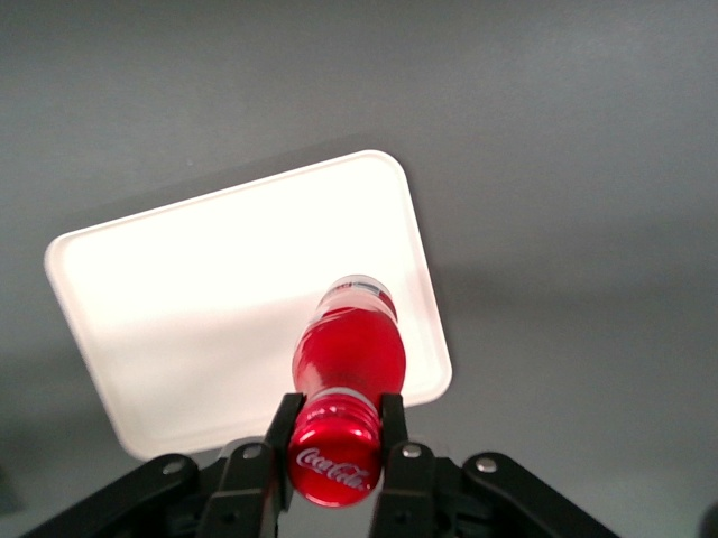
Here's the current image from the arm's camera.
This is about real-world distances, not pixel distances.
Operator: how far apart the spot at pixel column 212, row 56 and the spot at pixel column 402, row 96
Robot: 18.5 centimeters
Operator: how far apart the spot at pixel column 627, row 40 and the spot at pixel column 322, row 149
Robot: 30.1 centimeters
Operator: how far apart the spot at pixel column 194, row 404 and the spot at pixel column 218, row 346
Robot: 7.7 centimeters
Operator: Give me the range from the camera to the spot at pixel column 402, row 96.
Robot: 41.3 centimeters
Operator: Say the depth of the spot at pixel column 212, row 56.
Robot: 41.0 centimeters
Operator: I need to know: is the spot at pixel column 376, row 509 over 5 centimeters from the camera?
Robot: Yes
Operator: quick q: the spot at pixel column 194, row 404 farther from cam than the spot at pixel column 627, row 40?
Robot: Yes
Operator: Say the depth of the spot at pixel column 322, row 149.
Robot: 42.6 centimeters
